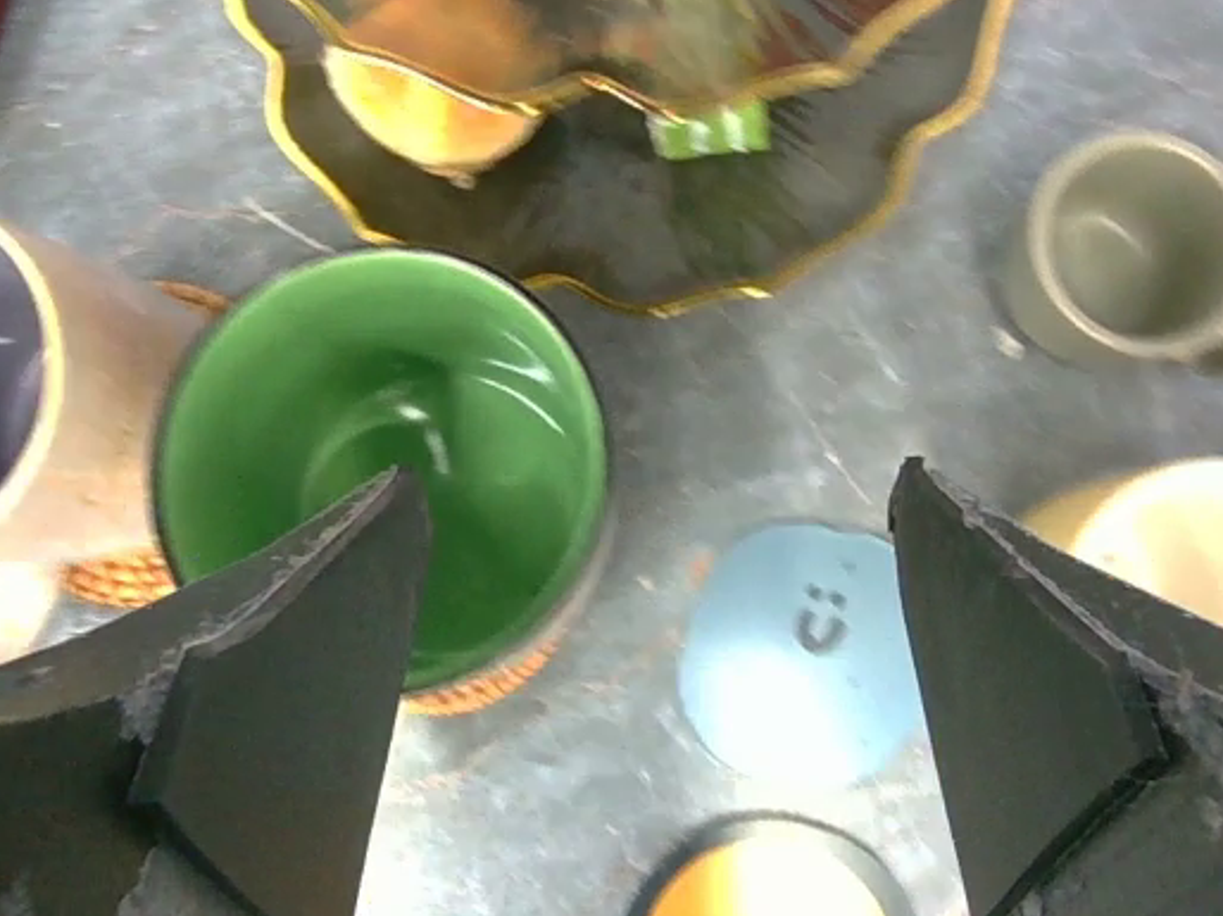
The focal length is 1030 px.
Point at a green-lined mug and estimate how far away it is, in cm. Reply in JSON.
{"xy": [384, 360], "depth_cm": 31.2}
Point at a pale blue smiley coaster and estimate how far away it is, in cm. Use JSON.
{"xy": [798, 686], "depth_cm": 33.0}
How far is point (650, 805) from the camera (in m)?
0.326
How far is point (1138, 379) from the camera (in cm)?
34.4
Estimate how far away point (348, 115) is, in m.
0.324
